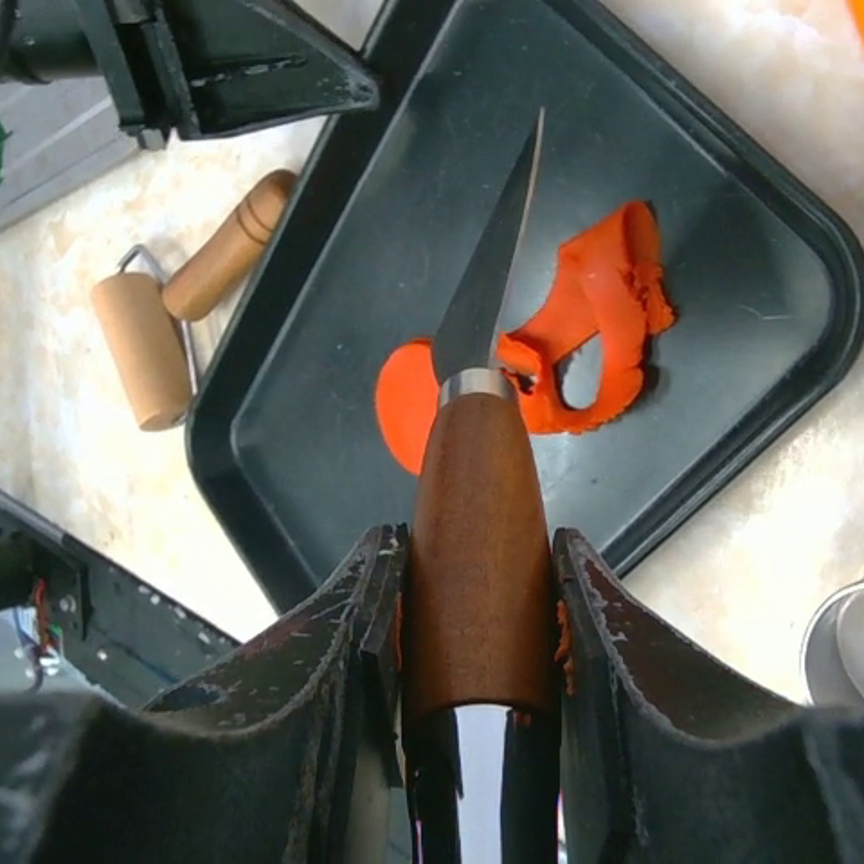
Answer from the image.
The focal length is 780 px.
1. Would turning the camera right swing it toward or away from the wooden rolling pin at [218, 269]?
away from
2. Gust hitting the wooden rolling pin on its outward-facing side: would it move left or right in the photo?
right
